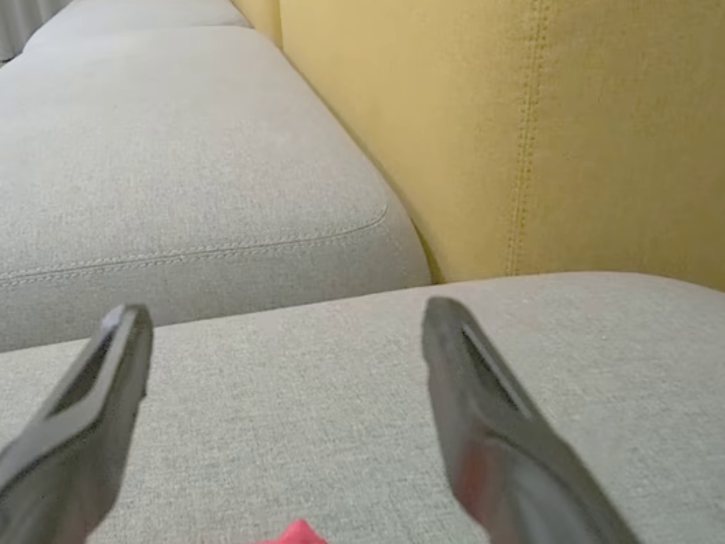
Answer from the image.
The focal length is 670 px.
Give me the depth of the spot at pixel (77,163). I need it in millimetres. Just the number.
600
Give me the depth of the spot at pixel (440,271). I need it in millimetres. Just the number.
598
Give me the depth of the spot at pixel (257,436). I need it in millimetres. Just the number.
263
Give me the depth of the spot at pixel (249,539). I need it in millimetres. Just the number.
216
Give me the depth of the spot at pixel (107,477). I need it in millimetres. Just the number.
82
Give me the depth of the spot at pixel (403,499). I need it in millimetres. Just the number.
235
